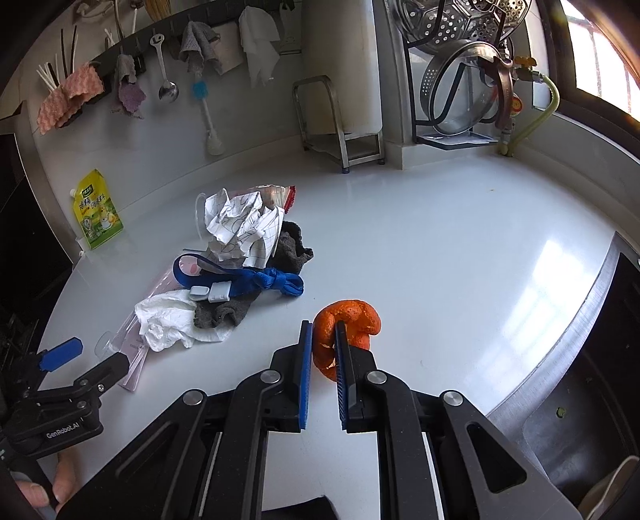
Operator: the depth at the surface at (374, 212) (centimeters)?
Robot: 28
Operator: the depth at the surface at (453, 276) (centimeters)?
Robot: 19
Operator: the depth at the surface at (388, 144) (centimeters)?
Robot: 36
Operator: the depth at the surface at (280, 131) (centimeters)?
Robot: 50
